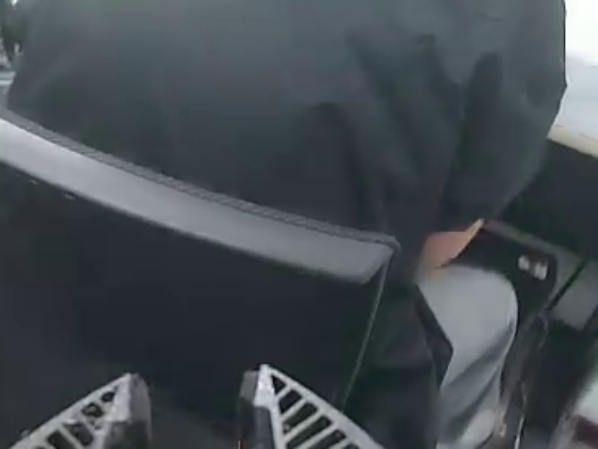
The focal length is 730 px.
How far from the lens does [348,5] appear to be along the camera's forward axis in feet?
1.425

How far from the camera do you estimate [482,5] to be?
1.481ft

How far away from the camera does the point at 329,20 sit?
434mm

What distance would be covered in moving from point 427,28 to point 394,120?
0.172 ft

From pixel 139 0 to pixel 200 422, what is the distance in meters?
0.262

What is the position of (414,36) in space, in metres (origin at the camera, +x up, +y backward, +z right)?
(0.105, -0.433, 0.064)

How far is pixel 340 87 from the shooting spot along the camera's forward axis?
43.2cm

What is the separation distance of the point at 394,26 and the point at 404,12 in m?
0.010

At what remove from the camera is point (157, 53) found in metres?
0.444

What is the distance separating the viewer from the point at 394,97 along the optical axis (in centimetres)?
44.2

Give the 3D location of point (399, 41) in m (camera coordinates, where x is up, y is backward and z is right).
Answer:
(0.102, -0.432, 0.056)

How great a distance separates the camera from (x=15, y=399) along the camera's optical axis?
425mm

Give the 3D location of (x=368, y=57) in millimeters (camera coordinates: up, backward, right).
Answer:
(94, -433, 39)

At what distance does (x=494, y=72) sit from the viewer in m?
0.453

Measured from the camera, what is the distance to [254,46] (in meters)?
0.437
